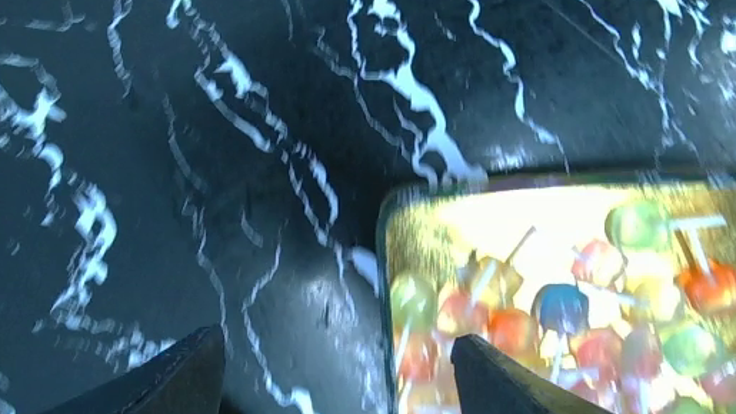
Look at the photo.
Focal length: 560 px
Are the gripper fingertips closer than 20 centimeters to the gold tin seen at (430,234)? Yes
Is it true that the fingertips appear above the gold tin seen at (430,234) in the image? No
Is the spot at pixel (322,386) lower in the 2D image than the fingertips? Yes
